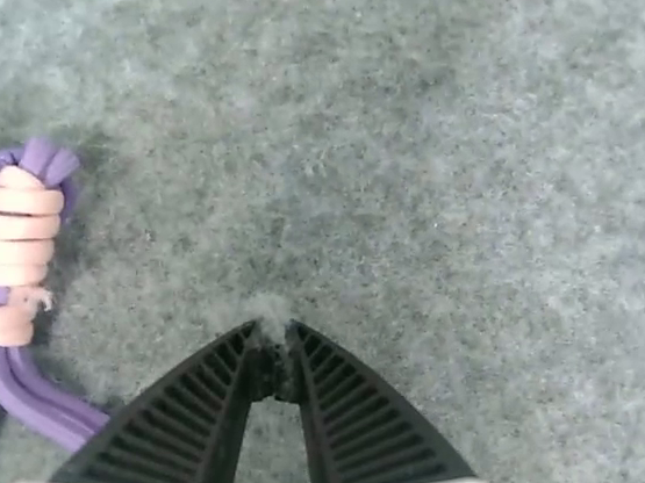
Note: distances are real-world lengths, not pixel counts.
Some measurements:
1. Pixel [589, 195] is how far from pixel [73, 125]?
14.2 cm
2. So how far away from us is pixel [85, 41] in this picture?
14.9 cm
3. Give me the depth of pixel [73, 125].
14.5 cm
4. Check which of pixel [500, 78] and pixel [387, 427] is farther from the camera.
pixel [500, 78]
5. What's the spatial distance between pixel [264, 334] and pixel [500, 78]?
9.5 cm
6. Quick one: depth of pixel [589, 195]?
14.2 cm
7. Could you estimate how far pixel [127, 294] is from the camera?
13.8 cm
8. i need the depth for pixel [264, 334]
13.6 cm
